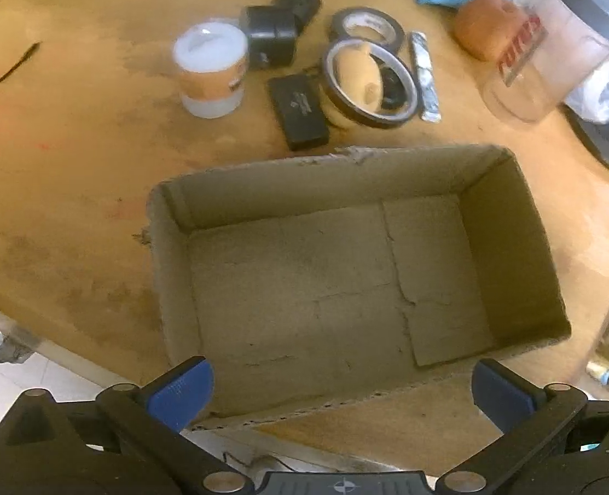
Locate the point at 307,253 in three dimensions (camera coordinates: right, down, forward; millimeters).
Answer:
(2, 4, 282)

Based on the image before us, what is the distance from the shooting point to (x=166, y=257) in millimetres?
217

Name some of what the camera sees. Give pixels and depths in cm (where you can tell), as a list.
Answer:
- white jar (210, 67): 26.2 cm
- black tape roll (366, 27): 37.5 cm
- flat black case (297, 111): 30.8 cm
- tape ring (366, 82)
- foil stick (427, 76): 35.1 cm

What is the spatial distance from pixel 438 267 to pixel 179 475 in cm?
25.9

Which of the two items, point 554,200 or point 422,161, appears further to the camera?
point 554,200

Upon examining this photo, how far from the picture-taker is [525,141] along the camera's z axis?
0.354 m

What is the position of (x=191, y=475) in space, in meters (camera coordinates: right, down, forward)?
(-0.021, 0.040, 0.062)

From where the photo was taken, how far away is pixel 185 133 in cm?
30.9

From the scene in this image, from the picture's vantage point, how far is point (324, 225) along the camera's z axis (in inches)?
11.40

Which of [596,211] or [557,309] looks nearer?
[557,309]

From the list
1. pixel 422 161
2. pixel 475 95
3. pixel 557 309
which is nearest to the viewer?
pixel 557 309

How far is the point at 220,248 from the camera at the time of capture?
0.902ft

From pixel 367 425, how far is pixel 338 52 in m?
0.275

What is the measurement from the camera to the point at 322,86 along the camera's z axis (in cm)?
28.3

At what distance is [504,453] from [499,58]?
1.231 feet

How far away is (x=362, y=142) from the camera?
32.5 centimetres

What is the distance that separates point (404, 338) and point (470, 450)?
0.100 m

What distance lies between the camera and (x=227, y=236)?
0.914 feet
